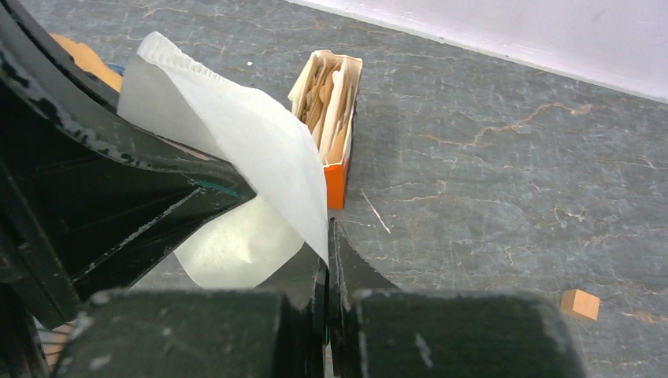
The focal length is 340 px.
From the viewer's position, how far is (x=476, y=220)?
0.43 meters

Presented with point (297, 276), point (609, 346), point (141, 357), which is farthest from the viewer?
point (609, 346)

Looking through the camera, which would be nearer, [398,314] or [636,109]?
[398,314]

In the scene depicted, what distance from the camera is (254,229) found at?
0.498 feet

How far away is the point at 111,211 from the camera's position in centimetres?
10.5

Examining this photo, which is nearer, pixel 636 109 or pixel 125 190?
pixel 125 190

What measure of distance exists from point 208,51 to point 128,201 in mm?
516

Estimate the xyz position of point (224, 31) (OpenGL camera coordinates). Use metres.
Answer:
(-0.181, 0.264, -0.566)

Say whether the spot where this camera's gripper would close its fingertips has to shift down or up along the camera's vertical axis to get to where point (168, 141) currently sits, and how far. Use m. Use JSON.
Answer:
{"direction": "up", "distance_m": 0.032}

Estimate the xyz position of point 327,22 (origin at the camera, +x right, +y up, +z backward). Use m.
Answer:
(-0.008, 0.281, -0.568)

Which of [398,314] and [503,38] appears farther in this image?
[503,38]

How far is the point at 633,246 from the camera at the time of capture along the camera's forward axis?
1.356 feet

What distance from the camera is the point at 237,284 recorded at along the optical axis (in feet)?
0.50

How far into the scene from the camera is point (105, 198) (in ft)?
0.33

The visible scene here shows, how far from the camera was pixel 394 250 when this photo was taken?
417 millimetres

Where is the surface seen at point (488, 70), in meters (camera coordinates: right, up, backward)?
(0.241, 0.184, -0.521)

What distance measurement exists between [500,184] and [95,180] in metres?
0.46

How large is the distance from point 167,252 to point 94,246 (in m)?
0.03

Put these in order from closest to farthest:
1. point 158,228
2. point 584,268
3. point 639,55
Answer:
point 158,228
point 584,268
point 639,55

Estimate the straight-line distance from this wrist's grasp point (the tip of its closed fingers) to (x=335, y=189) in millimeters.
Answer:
225

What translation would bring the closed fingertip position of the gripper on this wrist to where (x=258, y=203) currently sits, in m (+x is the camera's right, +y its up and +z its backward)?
(-0.031, 0.011, -0.003)

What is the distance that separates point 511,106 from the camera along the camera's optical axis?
0.49m

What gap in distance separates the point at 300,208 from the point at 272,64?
472 mm

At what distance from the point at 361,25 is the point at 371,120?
18.9 centimetres

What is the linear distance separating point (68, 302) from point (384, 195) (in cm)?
37.6

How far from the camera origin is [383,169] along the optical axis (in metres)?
0.46

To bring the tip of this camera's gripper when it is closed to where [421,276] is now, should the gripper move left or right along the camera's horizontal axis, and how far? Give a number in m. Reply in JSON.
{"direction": "right", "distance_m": 0.108}
